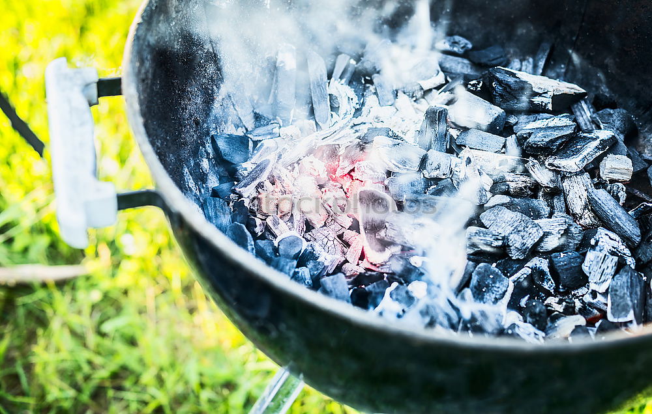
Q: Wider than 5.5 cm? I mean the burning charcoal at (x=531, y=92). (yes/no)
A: No.
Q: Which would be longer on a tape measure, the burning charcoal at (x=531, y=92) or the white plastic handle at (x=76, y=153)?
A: white plastic handle
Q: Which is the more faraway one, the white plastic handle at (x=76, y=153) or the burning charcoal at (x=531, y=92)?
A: burning charcoal
